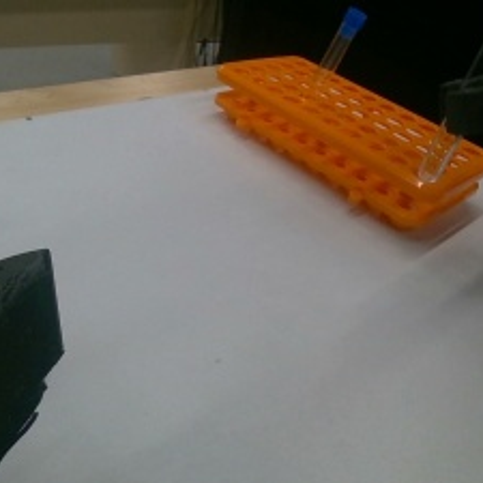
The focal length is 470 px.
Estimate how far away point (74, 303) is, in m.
0.252
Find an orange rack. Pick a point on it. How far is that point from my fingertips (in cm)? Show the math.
Where the fingertips would meet: pixel (279, 265), depth ≈ 11.2 cm
Orange rack: pixel (359, 140), depth ≈ 37.3 cm
Forward = object depth − fingertip depth = 37.3 − 11.2 = 26.1 cm
Right of the fingertips ≈ 8.7 cm
Down from the fingertips ≈ -9.6 cm
Straight-line distance = √(forward² + right² + down²) = √(26.1² + 8.7² + (-9.6)²) = 29.1 cm
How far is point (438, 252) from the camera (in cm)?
36.0
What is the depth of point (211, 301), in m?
0.274
